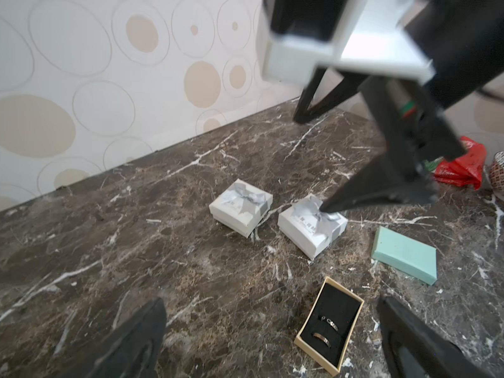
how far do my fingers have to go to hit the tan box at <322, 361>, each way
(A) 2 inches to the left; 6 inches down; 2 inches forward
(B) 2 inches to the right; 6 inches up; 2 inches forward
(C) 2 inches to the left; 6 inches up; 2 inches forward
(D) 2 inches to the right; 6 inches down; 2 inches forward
D
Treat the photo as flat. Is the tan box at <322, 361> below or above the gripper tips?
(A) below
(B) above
A
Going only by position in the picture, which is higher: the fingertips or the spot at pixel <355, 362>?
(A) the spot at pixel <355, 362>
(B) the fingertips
B
